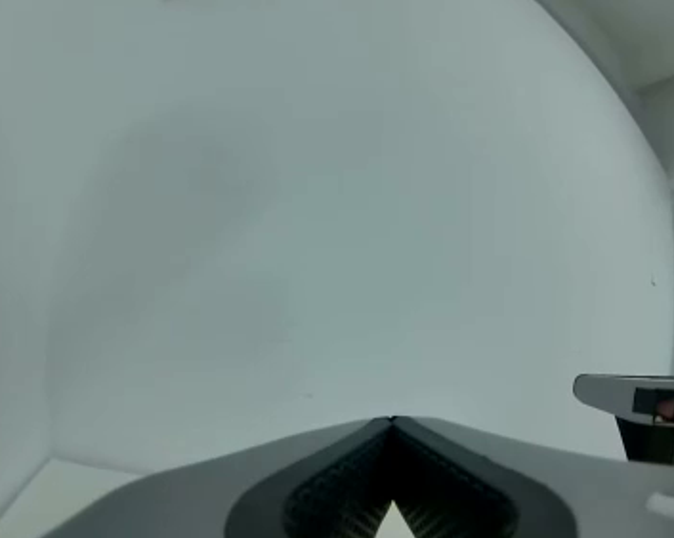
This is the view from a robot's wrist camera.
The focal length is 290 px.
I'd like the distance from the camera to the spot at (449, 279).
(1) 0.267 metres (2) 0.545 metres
(2) 0.545 metres
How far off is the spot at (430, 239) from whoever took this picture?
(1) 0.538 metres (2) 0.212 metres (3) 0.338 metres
(1) 0.538 metres
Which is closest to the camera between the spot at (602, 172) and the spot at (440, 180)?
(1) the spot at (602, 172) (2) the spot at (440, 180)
(2) the spot at (440, 180)
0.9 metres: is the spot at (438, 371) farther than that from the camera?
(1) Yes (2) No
(2) No
